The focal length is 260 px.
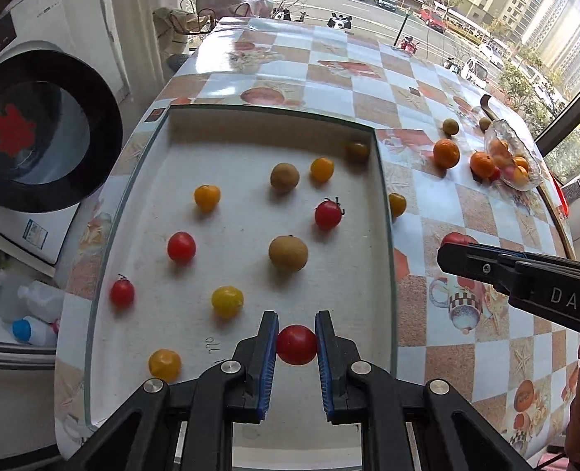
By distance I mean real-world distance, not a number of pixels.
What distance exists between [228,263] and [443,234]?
209 millimetres

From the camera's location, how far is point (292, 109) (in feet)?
0.901

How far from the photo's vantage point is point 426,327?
18.8 centimetres

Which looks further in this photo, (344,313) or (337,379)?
(344,313)

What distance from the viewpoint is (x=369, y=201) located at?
8.90 inches

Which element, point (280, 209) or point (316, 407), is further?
point (280, 209)

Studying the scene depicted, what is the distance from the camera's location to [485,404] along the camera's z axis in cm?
15.7

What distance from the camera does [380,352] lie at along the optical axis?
16.1cm

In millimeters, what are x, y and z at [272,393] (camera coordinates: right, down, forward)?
(-13, 109, 152)

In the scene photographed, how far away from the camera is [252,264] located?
0.622ft

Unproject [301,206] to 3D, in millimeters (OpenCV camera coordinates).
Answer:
(10, -25, 217)

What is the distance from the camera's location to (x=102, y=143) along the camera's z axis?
43.5 centimetres

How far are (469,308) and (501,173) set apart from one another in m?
0.227

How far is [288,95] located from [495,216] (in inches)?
12.22

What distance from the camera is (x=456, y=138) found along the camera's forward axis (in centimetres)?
30.8

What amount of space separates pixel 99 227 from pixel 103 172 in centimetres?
44.6

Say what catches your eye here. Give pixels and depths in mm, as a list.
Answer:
- white tray (179,301): 171 mm
- red tomato (296,345): 105 mm
